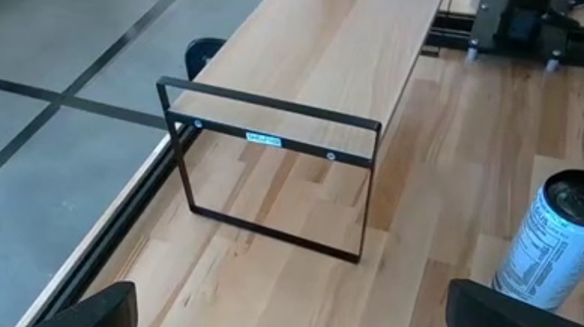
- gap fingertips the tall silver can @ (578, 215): 12.0 inches.
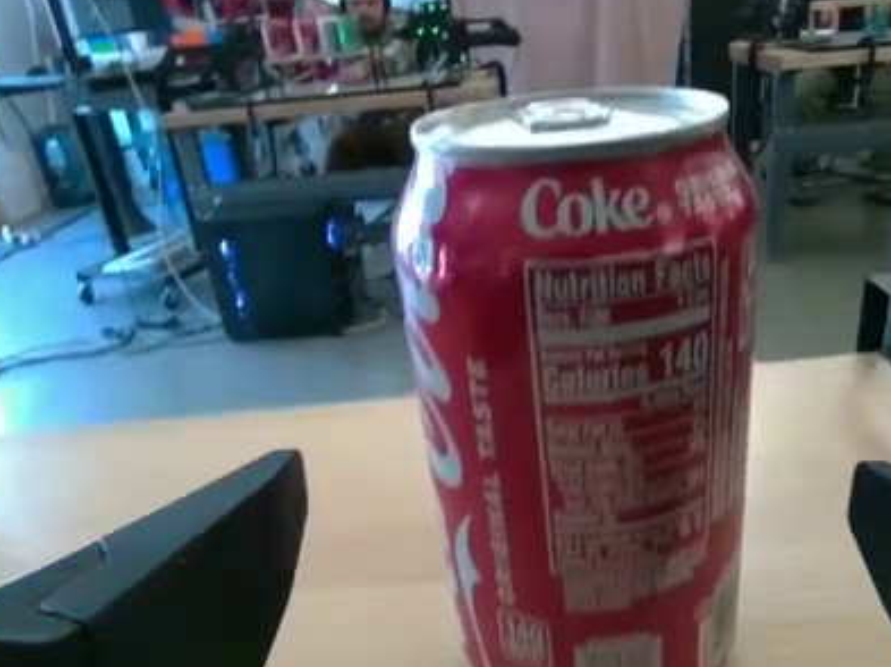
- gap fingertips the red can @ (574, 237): 1.4 inches.
